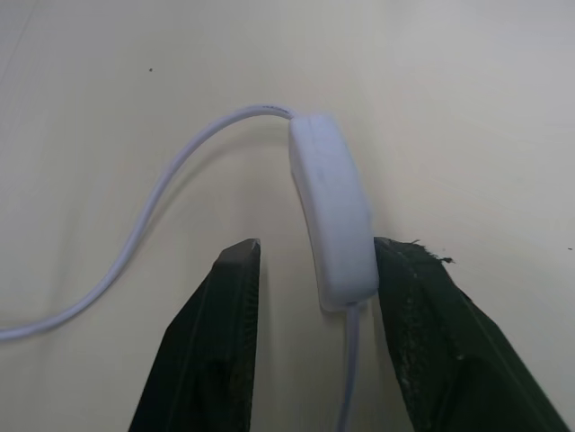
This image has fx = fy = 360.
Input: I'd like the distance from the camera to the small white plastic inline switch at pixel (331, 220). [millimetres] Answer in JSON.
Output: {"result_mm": 90}
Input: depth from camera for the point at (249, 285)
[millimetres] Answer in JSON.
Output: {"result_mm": 84}
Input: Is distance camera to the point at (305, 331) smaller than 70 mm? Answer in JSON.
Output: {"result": false}
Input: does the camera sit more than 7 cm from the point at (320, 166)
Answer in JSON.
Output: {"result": true}
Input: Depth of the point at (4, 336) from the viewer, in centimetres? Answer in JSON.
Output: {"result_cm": 13.4}
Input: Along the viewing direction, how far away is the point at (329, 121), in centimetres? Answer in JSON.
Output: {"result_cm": 10.0}
